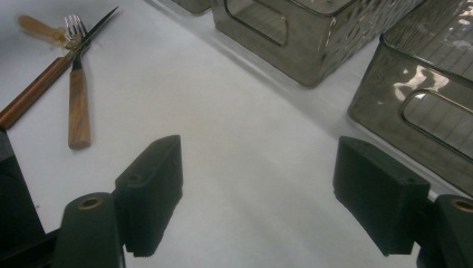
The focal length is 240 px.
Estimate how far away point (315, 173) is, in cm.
18.8
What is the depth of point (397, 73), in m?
0.150
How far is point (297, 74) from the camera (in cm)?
22.8
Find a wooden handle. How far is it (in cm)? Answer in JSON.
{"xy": [79, 127], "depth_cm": 21.9}
